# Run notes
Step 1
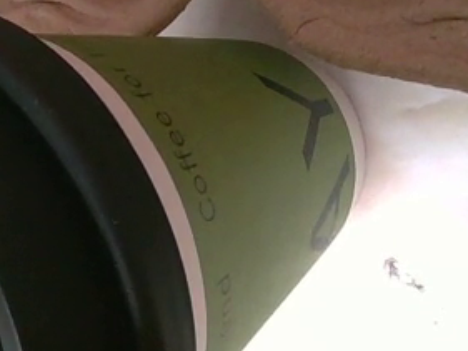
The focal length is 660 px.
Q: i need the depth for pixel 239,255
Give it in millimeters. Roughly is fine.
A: 105
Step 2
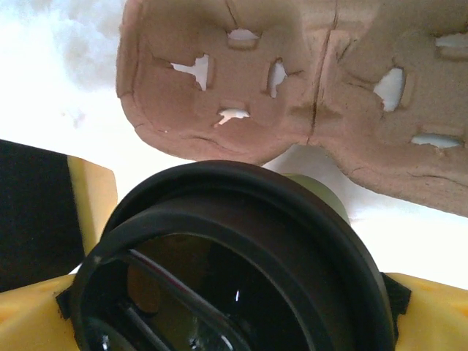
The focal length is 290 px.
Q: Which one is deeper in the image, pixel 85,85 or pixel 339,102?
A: pixel 85,85
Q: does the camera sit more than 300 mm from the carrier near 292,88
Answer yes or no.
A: no
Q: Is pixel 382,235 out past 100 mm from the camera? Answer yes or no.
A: yes
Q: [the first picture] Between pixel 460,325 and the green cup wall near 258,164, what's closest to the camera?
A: green cup wall near 258,164
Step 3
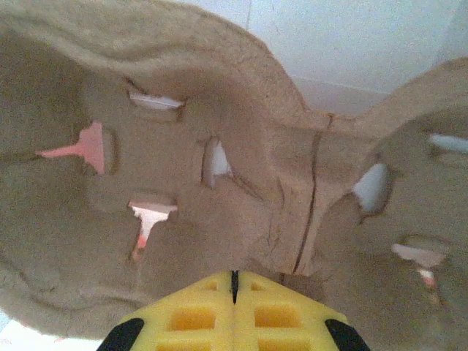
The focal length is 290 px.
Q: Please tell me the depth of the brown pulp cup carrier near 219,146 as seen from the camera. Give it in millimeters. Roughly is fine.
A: 124
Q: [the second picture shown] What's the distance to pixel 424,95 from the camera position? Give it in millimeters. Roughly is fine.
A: 142
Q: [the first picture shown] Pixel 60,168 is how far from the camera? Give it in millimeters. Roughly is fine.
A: 86
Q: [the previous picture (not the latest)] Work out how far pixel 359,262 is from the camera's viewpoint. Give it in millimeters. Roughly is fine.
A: 66
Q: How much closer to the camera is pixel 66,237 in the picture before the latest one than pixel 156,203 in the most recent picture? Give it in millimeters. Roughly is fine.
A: 46
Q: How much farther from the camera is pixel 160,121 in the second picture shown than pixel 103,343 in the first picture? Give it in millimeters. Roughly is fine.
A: 81
